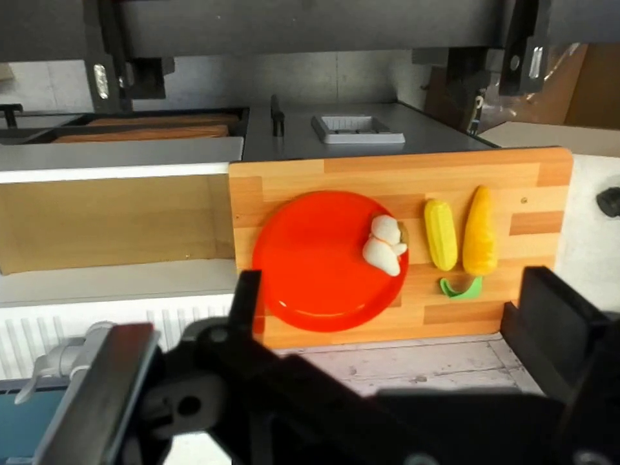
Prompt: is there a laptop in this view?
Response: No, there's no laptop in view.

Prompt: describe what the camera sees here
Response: A wrist-camera view looks down at a wooden board holding a red plate with a small white object on it, two yellow toy-like items and a green curved piece, with a toy-like kitchen setup around it.

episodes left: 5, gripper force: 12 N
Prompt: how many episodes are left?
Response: There are 5 episodes left.

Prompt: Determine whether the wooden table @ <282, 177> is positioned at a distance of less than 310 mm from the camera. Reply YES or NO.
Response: NO.

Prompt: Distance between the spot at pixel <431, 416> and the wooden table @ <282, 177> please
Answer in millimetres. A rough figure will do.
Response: 459 mm.

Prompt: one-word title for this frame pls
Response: Kitchen

